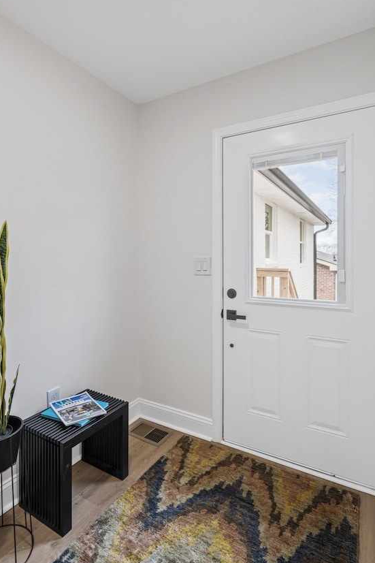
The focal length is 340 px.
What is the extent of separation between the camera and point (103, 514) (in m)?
1.67

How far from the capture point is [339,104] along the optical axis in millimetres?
1868

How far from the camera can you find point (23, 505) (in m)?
1.71

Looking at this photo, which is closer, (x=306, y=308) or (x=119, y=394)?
(x=306, y=308)

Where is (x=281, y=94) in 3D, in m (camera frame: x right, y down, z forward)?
(0.55, -1.10, 2.04)

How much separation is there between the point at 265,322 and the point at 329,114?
4.03 feet

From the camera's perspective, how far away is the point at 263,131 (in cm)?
210

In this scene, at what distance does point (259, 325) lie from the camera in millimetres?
2165

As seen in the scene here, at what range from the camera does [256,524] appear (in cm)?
163

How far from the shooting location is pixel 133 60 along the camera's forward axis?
2.06 metres

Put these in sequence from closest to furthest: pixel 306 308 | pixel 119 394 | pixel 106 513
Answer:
pixel 106 513 < pixel 306 308 < pixel 119 394

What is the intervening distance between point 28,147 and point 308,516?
7.74ft

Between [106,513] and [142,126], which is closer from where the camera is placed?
[106,513]

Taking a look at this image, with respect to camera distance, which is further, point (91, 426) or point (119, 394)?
point (119, 394)

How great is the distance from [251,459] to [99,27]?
8.55 ft

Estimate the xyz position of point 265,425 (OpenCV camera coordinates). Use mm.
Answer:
(493, 908, 2167)

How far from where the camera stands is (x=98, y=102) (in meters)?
2.25

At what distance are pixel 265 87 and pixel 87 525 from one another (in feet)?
8.43

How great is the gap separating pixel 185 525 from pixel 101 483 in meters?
0.57

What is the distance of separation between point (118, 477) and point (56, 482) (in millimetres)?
497

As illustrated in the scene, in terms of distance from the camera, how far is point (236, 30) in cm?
180

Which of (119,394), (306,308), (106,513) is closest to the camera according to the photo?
(106,513)

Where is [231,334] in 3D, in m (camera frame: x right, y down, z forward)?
(0.29, 0.35, 2.27)
